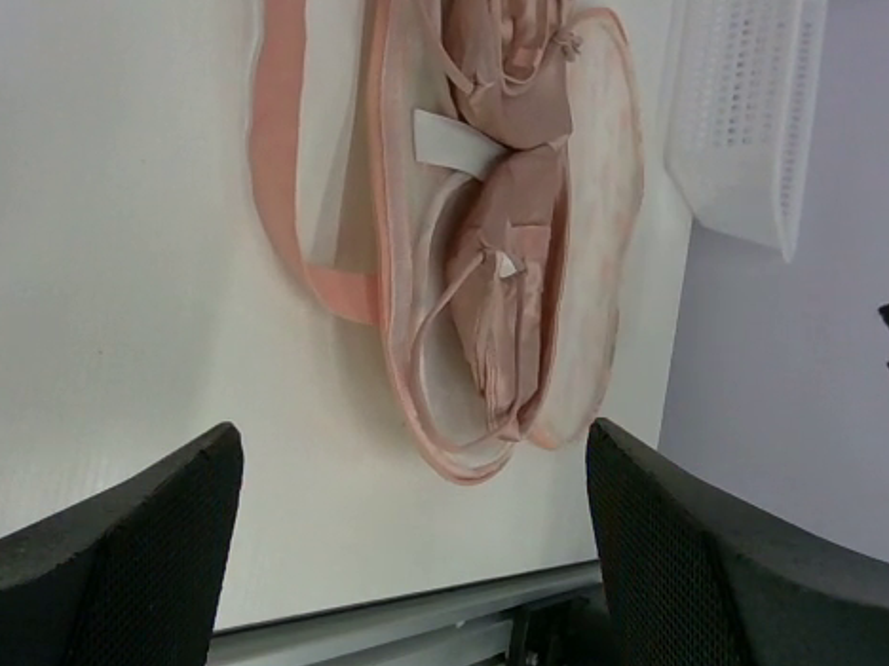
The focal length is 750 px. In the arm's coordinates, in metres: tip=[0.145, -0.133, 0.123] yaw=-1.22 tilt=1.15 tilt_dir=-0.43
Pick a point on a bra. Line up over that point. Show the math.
Bra: at (510, 97)
Spot straight below the gripper: (60, 373)
Gap right in the picture ≈ 0.215 m
Gap up in the picture ≈ 0.099 m
Picture right, in the arm's axes = (cos(yaw), sin(yaw)) = (cos(-1.22), sin(-1.22)) = (0.344, -0.939)
Picture up, in the arm's axes = (-sin(yaw), cos(yaw)) = (0.939, 0.344)
Move = gap right × picture right + gap up × picture up = 0.215 × (0.344, -0.939) + 0.099 × (0.939, 0.344) = (0.167, -0.168) m
New position = tip + move = (0.145, -0.133) + (0.167, -0.168) = (0.312, -0.301) m
Distance to move = √(0.167² + (-0.168)²) = 0.237 m
Already lined up (within 0.02 m)? 0.237 ≥ 0.02, so no
